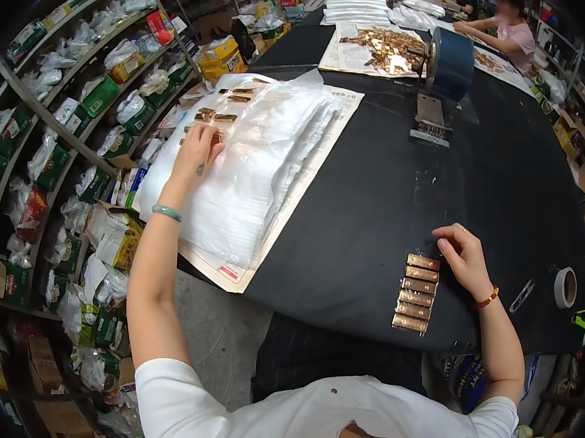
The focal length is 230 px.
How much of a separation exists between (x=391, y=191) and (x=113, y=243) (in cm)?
108.1

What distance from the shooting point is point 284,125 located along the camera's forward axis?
0.355 m

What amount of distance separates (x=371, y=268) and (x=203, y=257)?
0.289 m

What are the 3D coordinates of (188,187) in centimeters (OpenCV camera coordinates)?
(-17.6, -5.5, 34.9)

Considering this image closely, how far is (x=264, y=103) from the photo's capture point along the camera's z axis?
39.6 cm

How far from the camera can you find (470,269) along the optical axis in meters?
0.237

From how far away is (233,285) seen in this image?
1.175 ft

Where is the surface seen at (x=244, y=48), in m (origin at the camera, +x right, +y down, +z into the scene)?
(-0.384, -1.386, 1.400)

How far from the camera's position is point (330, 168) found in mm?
421

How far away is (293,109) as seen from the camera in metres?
0.361

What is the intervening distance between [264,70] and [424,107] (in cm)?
50.2

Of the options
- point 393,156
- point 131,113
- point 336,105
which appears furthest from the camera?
point 131,113

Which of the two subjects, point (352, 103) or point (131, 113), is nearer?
point (352, 103)

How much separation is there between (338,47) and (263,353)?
0.951 m

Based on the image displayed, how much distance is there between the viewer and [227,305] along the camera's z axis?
1074mm

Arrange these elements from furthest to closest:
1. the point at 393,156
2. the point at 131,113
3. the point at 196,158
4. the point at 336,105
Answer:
the point at 131,113, the point at 336,105, the point at 393,156, the point at 196,158

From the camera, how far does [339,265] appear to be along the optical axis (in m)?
0.346

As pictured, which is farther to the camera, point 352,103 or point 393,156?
point 352,103

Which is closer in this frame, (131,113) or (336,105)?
(336,105)

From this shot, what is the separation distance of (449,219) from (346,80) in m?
0.450

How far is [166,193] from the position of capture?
33.6 cm

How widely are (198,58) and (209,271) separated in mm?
1618

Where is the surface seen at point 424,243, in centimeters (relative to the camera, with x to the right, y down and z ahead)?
(22.1, 3.9, 33.0)
